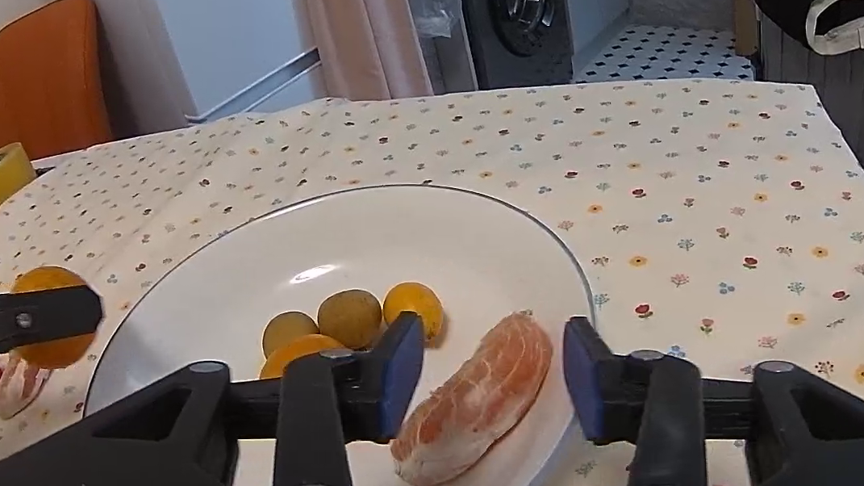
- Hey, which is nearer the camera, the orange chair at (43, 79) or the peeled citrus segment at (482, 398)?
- the peeled citrus segment
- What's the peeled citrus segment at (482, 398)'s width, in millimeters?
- about 26 mm
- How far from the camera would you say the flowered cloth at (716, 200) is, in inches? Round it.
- about 12 in
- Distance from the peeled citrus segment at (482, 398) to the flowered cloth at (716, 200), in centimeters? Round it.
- about 17 cm
